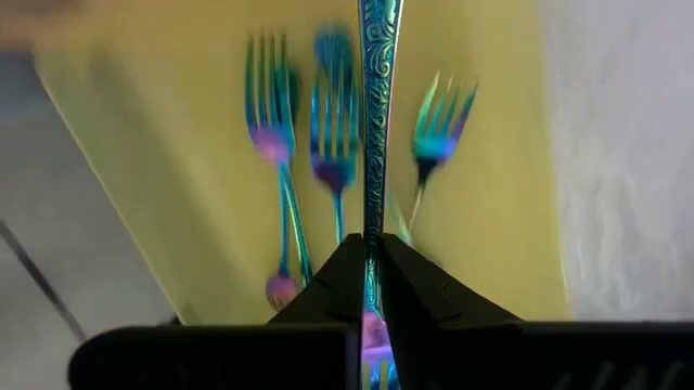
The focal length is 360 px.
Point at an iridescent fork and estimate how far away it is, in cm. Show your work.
Location: (437, 139)
Edges: (413, 145), (449, 158)
Apparent size = sqrt((449 - 413)**2 + (158 - 145)**2) = 38 px
Physical size ~ 2.0 cm
Distance = focal length * physical size / apparent size = 360 * 2.0 / 38 = 18.9 cm
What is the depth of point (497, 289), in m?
0.216
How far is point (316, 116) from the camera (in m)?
0.192
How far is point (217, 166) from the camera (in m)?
0.222
